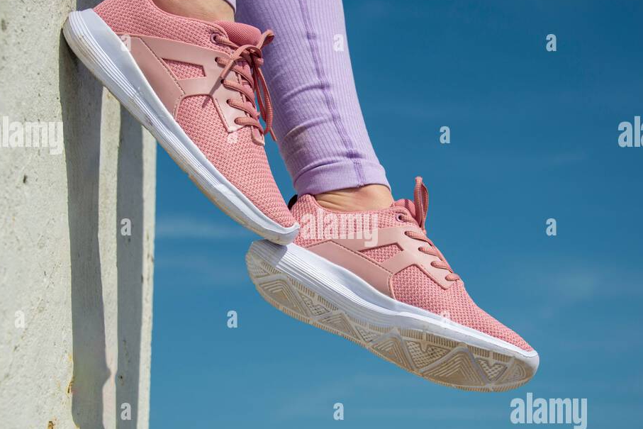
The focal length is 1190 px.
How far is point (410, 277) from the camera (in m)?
1.002
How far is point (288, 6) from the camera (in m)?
1.011
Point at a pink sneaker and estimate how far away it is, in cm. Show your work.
Location: (390, 293)
Edges: (257, 241), (534, 374)
Size in pixels = √((534 − 257)² + (374 − 241)²) = 307 px
True size ≈ 25.8 cm
Depth = focal length × true size / size in pixels = 1190 × 25.8 / 307 = 100.0 cm
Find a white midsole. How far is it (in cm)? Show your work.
Location: (373, 298)
Edges: (251, 247), (536, 366)
Size in pixels = √((536 − 251)² + (366 − 247)²) = 309 px
True size ≈ 25.7 cm
Depth = focal length × true size / size in pixels = 1190 × 25.7 / 309 = 99.0 cm
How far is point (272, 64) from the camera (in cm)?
102.1
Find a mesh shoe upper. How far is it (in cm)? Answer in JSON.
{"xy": [204, 108], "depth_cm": 95.4}
